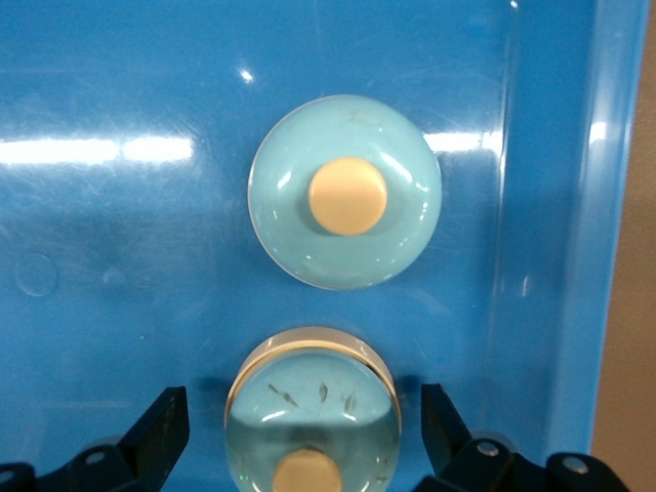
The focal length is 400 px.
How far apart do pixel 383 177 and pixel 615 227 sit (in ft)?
0.23

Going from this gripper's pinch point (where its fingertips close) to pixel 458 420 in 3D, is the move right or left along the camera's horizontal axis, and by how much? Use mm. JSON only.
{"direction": "right", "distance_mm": 50}

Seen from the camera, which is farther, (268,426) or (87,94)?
(87,94)

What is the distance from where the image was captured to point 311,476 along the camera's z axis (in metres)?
0.11

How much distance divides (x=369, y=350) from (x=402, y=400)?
0.088 feet

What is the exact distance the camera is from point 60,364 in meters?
0.15

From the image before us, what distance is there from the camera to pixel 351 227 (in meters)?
0.10

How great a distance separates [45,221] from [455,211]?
151 mm

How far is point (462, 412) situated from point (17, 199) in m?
0.19

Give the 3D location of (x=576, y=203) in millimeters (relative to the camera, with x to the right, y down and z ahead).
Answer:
(71, -13, 113)

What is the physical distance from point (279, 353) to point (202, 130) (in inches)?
3.26

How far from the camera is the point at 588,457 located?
96 mm

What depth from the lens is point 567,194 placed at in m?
0.12

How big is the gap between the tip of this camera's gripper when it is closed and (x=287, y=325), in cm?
3.4

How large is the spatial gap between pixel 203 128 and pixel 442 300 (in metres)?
0.11

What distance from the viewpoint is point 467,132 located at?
139 millimetres

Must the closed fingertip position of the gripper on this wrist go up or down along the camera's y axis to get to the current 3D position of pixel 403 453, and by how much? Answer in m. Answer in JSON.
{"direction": "down", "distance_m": 0.022}

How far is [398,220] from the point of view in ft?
0.35

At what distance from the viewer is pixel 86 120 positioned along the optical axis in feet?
0.46

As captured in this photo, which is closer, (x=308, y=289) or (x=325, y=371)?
(x=325, y=371)

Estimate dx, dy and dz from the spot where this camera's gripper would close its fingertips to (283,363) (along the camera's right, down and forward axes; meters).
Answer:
(-0.004, -0.023, -0.037)

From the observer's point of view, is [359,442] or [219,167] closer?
[359,442]

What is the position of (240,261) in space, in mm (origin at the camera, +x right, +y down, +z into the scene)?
(-33, 5, 147)

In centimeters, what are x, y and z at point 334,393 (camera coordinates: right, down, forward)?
(0.1, 4.4, 11.9)

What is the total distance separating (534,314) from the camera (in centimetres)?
12.8
